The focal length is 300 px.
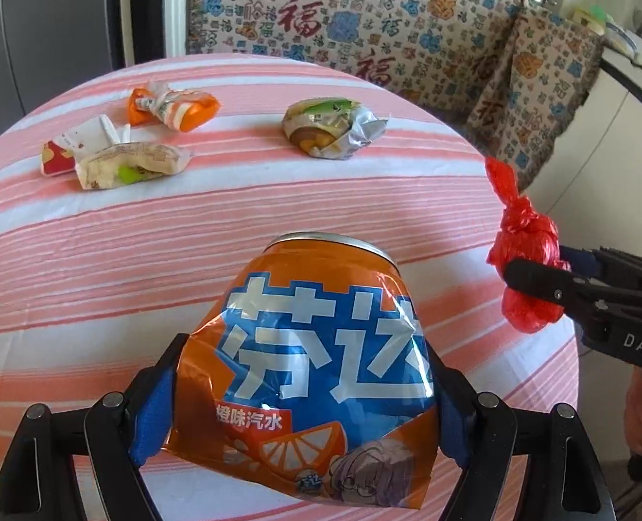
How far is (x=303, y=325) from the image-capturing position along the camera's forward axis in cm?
8.8

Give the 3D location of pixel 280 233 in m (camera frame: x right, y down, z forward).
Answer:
(-0.027, -0.018, 0.196)

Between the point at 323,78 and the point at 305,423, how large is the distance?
42.2 centimetres

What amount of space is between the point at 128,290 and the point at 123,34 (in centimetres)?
84.8

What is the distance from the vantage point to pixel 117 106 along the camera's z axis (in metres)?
0.25

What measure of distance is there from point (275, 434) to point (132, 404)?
0.04 m

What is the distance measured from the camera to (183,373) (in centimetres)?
8.3

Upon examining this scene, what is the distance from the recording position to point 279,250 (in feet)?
0.34

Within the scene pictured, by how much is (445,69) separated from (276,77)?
74.4 cm

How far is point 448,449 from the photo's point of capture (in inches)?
2.75

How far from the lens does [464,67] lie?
0.76 m

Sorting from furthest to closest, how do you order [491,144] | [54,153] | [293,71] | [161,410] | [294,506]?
[491,144] > [293,71] > [54,153] > [294,506] > [161,410]

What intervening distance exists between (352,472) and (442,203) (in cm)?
24.0

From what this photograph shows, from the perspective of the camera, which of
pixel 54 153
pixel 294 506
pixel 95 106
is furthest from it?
pixel 95 106

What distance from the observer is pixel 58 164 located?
0.522 ft

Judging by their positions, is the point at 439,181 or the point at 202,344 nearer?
the point at 202,344

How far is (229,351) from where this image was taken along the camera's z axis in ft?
0.28

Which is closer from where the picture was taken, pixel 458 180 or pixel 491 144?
pixel 458 180

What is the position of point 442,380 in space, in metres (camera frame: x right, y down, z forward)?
(0.040, 0.039, 0.086)

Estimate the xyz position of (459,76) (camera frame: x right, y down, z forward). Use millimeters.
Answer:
(478, -614, 792)

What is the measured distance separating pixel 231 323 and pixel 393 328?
0.05 meters

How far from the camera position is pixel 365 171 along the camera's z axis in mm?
257

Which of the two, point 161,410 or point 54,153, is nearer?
point 161,410
